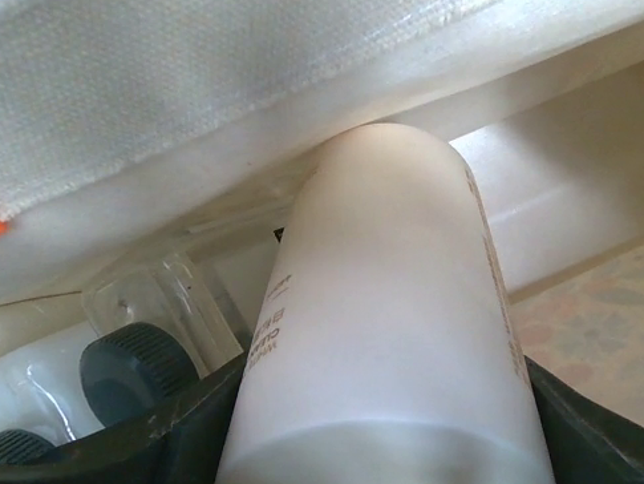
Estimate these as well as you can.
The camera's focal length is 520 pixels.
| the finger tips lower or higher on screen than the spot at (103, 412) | higher |
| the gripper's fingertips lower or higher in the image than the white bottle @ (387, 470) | higher |
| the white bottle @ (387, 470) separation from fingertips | 6.8 cm |
